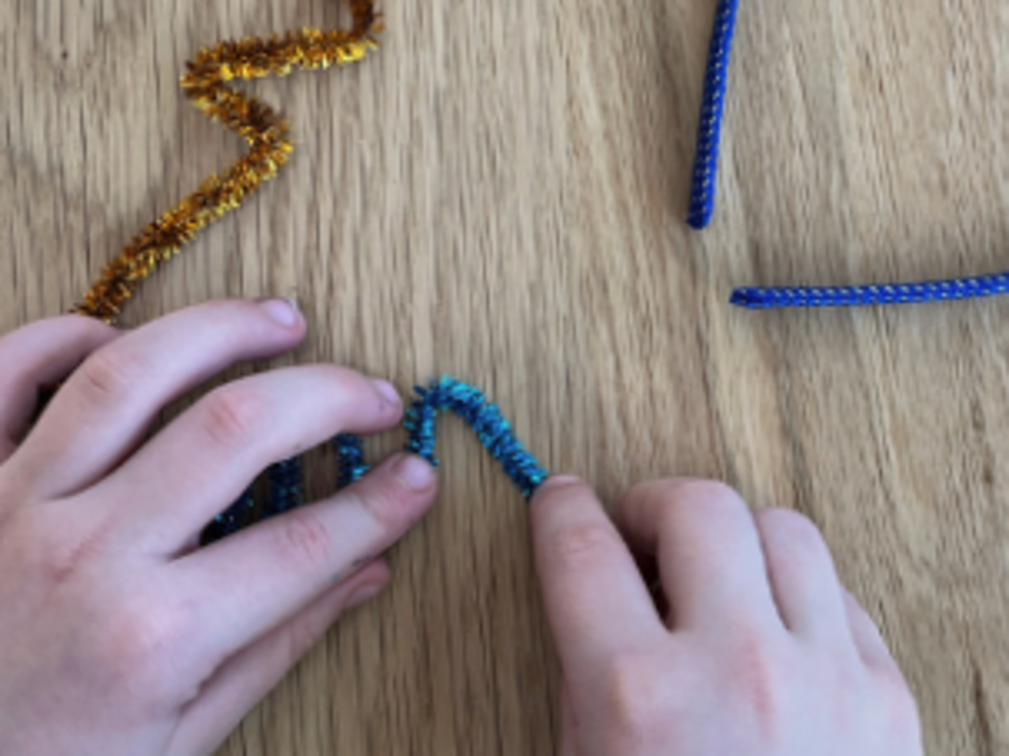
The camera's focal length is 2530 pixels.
> From the camera, how far is the orange pipe cleaner at pixel [244, 121]? Reply in plain English.
The z-distance from the camera to the orange pipe cleaner at pixel [244, 121] is 496 mm.
> Check whether the distance from the camera to the teal glitter pipe cleaner at pixel [411, 437] exceeds 360 mm. Yes or no?
yes
> how far is the orange pipe cleaner at pixel [244, 121] from point [601, 517] in real life
Reply in plain English.
The distance separating point [601, 517] and the orange pipe cleaner at pixel [244, 121] is roughly 104 mm.
> what depth is point [31, 331] at
Reply in plain English.
From the look of it, point [31, 331] is 486 mm from the camera.
> So is point [734, 204] further from the camera than 1000 mm, would you say? Yes or no?
no
> How far from the camera would you say point [601, 517] is? Reply in plain English.
The range from the camera to point [601, 517] is 483 mm.
